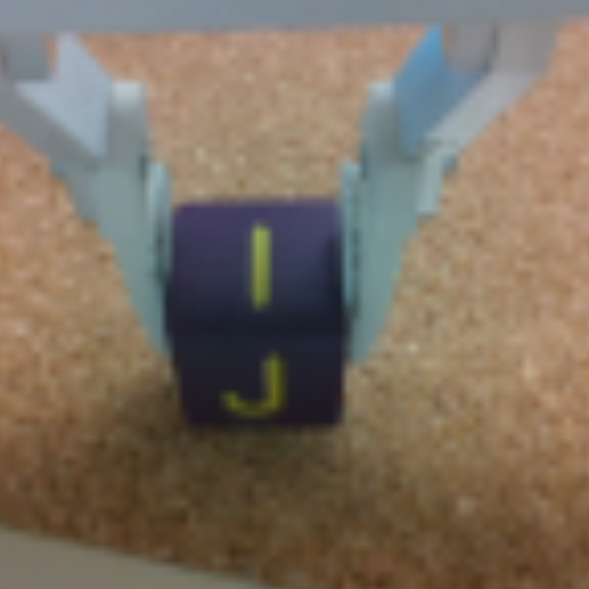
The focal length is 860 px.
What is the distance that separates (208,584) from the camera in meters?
0.180

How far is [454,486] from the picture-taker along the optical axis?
19.8 cm

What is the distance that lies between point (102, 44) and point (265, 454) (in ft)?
0.562

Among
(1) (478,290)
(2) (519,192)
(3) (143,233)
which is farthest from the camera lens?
(2) (519,192)

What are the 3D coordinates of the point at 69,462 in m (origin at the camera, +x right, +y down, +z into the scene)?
(-0.049, 0.037, 0.188)

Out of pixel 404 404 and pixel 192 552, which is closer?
pixel 192 552

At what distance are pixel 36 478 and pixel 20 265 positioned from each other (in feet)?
0.209

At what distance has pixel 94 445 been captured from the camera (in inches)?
7.52

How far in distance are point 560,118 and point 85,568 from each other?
221 millimetres

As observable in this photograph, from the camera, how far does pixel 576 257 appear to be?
0.256 metres

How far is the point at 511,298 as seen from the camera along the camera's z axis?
0.241 m

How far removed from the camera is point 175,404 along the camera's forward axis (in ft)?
0.659

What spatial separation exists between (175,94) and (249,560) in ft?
0.545

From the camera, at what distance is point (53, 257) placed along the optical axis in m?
0.227

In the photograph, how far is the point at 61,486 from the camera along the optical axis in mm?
184

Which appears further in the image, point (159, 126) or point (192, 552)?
point (159, 126)

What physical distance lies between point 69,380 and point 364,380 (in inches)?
2.80

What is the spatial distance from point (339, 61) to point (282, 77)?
2.5cm

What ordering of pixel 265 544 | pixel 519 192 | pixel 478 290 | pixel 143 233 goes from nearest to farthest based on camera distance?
1. pixel 143 233
2. pixel 265 544
3. pixel 478 290
4. pixel 519 192

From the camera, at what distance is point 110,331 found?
0.699ft

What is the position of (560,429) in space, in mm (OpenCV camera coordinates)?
(65, 33, 213)

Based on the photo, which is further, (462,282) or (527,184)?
(527,184)

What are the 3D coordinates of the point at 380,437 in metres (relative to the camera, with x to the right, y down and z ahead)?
(0.020, 0.034, 0.204)
